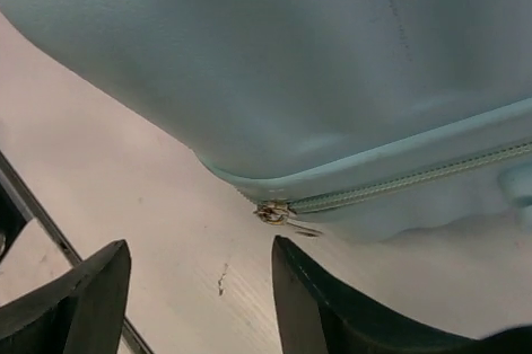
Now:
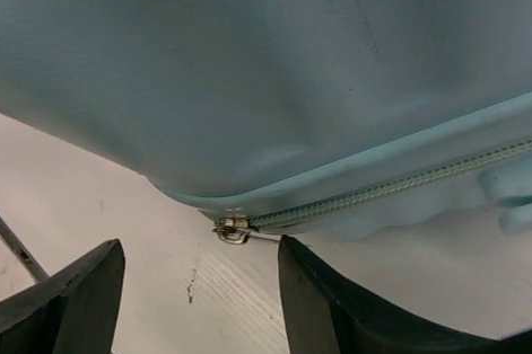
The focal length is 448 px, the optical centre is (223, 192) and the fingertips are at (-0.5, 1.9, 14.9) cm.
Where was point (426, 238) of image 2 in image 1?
[450, 242]
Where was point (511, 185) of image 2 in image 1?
[527, 185]
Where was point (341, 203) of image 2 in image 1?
[372, 190]
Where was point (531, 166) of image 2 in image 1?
out of view
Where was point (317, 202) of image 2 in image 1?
[351, 188]
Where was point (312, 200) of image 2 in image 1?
[346, 186]
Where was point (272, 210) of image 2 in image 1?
[310, 194]
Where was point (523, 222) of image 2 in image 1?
out of view
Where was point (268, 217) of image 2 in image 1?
[306, 201]
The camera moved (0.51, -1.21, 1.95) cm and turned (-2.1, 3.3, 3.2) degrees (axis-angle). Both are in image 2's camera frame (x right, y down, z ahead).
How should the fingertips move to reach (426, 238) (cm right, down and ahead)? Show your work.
Match in image 1: (450, 242)
Lens distortion: small
Corrected for the turn = (450, 242) rotated by (2.1, -3.3, -3.2) degrees = (420, 213)
Parallax in y = 213 − 238 = -25 px
Pixels from centre = 213 − 192 = 21 px
Depth = (focal length × move down − pixels from centre × move ahead) / parallax = (448 × (-1.21) − 21 × 1.95) / (-25) = (-542.08 − 40.95) / (-25) = -583.03 / (-25) = 23.3 cm
Right of the camera = (x − centre x) × depth / focal length = (426 − 223) × 23.3 / 448 = 10.6 cm
Down from the camera = (y − centre y) × depth / focal length = (238 − 192) × 23.3 / 448 = 2.4 cm
From the fingertips = (right, down, depth) − fingertips = (10.6, 2.4, 23.3) − (-0.5, 1.9, 14.9) = (11.1, 0.5, 8.4) cm
Would closing now pinch that exact spot? no
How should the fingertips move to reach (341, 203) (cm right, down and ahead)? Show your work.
Match in image 1: (372, 190)
Lens distortion: small
Corrected for the turn = (372, 190) rotated by (2.1, -3.3, -3.2) degrees = (343, 166)
Parallax in y = 166 − 203 = -37 px
Pixels from centre = 166 − 192 = -26 px
Depth = (focal length × move down − pixels from centre × move ahead) / parallax = (448 × (-1.21) − (-26) × 1.95) / (-37) = (-542.08 − (-50.7)) / (-37) = -491.38 / (-37) = 13.3 cm
Right of the camera = (x − centre x) × depth / focal length = (341 − 223) × 13.3 / 448 = 3.5 cm
Down from the camera = (y − centre y) × depth / focal length = (203 − 192) × 13.3 / 448 = 0.3 cm
From the fingertips = (right, down, depth) − fingertips = (3.5, 0.3, 13.3) − (-0.5, 1.9, 14.9) = (4.0, -1.6, -1.6) cm
Would closing now pinch that exact spot? no
